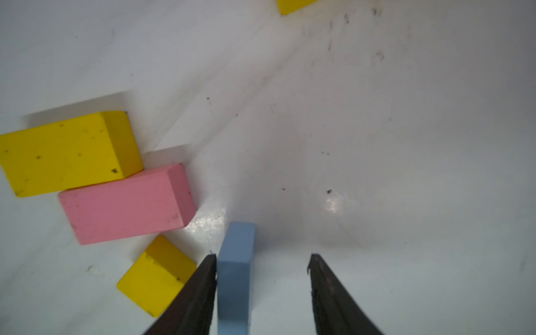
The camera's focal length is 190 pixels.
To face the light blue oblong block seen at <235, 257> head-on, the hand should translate 1.2 cm to the left and 1.5 cm up.
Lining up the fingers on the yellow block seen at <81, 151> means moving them 8.5 cm to the left and 5.3 cm up.
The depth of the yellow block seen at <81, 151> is 8.7 cm.
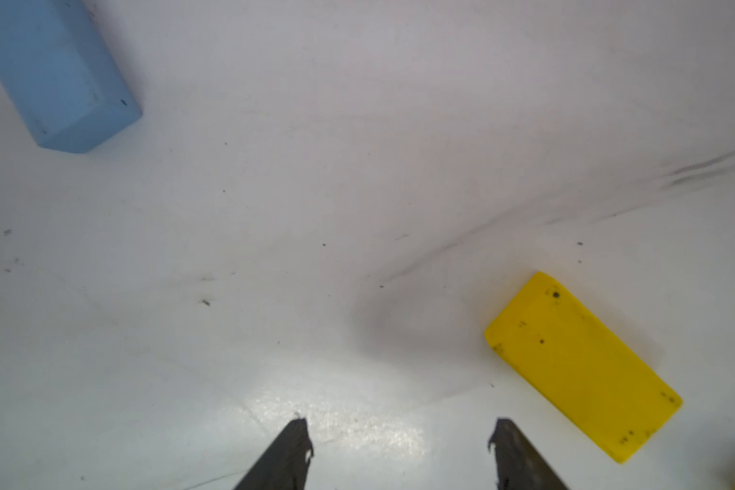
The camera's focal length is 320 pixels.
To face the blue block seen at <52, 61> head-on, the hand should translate 10.9 cm to the left and 9.5 cm up.
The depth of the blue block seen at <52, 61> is 9.9 cm.
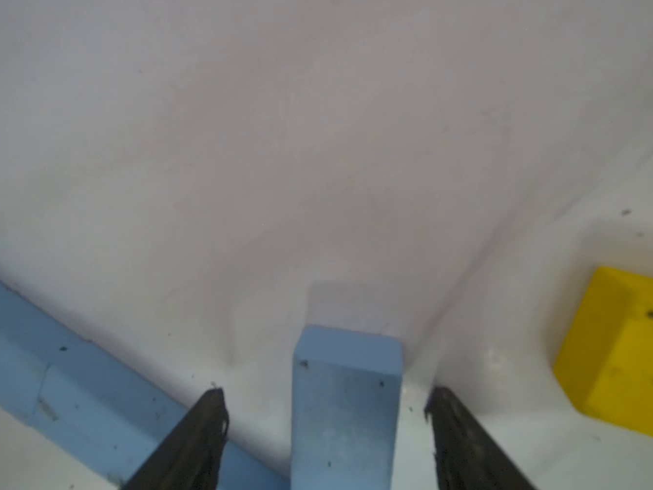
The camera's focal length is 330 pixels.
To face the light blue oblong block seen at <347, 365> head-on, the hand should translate 0.5 cm to the right and 1.9 cm up.
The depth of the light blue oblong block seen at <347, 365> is 8.5 cm.
